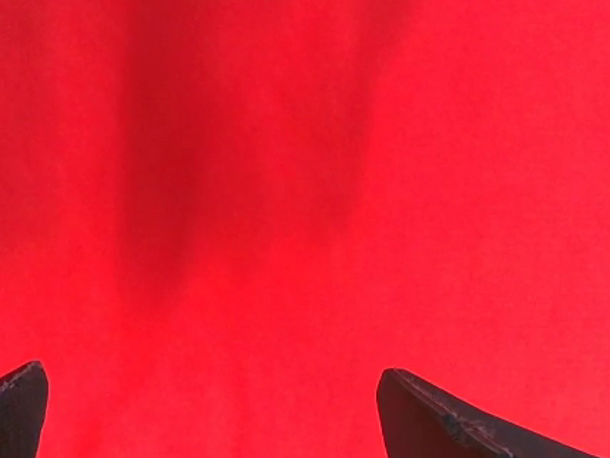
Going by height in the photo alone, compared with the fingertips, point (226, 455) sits lower.
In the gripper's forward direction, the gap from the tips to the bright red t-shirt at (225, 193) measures 2.7in.
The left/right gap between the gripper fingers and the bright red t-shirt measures 0.1in to the right.
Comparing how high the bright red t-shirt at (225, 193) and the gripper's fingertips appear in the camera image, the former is higher.
